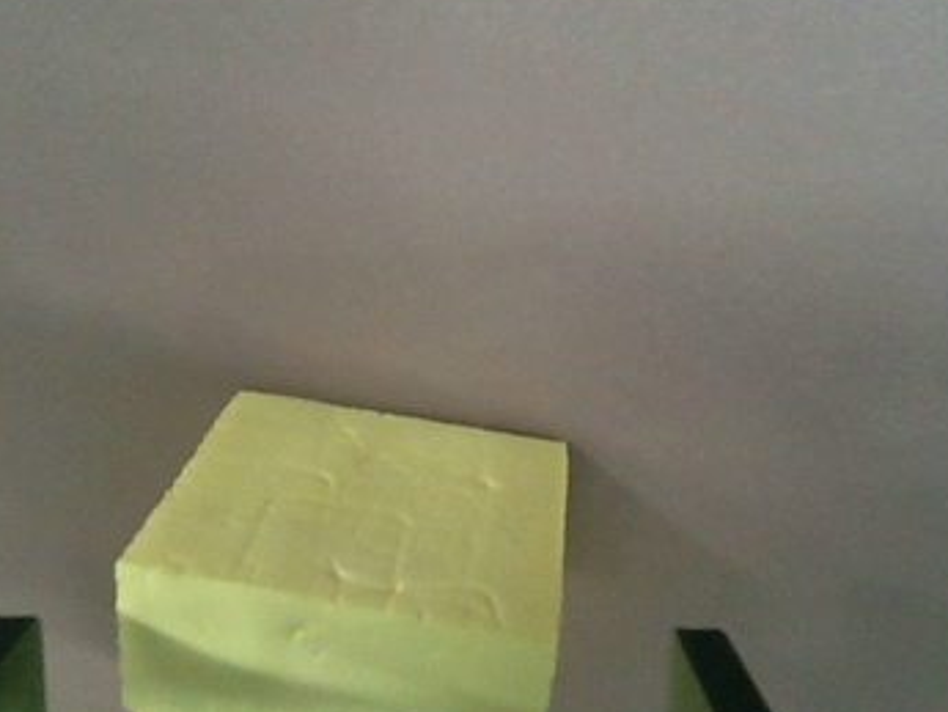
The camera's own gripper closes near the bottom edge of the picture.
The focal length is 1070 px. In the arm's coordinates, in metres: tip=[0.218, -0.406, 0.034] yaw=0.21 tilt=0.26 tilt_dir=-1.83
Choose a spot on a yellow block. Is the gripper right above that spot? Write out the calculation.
Yellow block: pixel (342, 589)
Spot straight below the gripper: (359, 681)
Offset right in the image ≈ 0.000 m
Offset up in the image ≈ 0.023 m
Image right, in the arm's axes = (cos(yaw), sin(yaw)) = (cos(0.21), sin(0.21)) = (0.978, 0.208)
Image up, in the arm's axes = (-sin(yaw), cos(yaw)) = (-0.208, 0.978)
Move = offset right × image right + offset up × image up = 0.000 × (0.978, 0.208) + 0.023 × (-0.208, 0.978) = (-0.005, 0.022) m
Target = tip + move = (0.218, -0.406) + (-0.005, 0.022) = (0.213, -0.384) m
Distance to move = √((-0.005)² + 0.022²) = 0.023 m
Lined up (within 0.02 m)? 0.023 ≥ 0.02, so no
